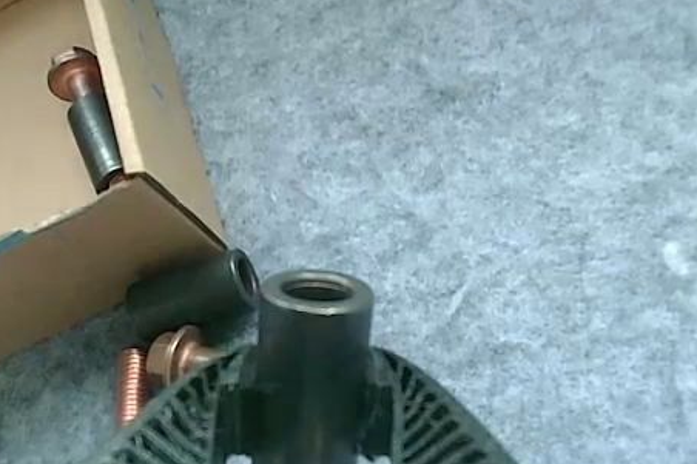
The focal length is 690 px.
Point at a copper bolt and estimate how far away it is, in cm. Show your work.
Pixel: (179, 350)
Opposite edges: (147, 370), (200, 339)
Span in the image = √((200 − 147)² + (370 − 339)²) = 61 px
Real span ≈ 1.6 cm
Depth = focal length × real span / span in the image = 690 × 1.6 / 61 = 18.1 cm
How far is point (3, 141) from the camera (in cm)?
25.6
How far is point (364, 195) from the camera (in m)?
0.205
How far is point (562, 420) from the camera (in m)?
0.166
